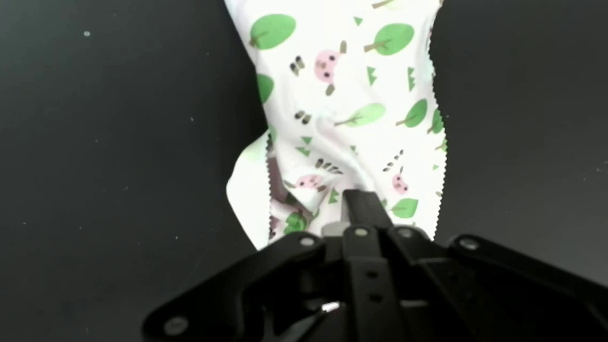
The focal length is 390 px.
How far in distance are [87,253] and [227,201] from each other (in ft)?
0.290

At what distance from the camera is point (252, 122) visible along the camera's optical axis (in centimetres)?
20.4

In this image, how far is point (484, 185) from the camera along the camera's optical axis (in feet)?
0.781

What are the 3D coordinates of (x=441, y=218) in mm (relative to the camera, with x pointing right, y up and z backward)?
(85, -30, -244)

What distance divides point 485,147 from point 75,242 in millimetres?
242

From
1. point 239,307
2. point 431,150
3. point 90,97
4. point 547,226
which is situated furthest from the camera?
point 547,226

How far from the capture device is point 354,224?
0.447 ft

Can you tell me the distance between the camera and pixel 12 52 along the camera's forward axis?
177 millimetres

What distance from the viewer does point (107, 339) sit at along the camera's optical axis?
9.93 inches

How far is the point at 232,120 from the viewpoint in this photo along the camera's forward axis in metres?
0.202

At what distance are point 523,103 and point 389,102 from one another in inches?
3.73

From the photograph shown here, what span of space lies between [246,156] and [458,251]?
11.9 cm

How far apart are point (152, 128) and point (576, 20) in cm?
22.4

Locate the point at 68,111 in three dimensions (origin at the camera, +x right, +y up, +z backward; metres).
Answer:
(-0.117, 0.030, -0.191)

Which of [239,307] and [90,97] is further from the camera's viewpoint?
[90,97]

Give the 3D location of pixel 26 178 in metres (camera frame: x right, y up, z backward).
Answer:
(-0.147, -0.004, -0.202)

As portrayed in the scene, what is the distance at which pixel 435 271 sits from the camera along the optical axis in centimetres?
10.0

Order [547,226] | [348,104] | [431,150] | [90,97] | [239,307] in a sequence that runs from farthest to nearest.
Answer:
[547,226] → [431,150] → [90,97] → [348,104] → [239,307]

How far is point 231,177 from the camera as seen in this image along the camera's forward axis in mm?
211

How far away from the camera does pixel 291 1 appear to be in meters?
0.148

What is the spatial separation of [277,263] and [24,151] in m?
0.166

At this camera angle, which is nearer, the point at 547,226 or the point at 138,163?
the point at 138,163

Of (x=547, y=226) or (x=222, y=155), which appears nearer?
(x=222, y=155)
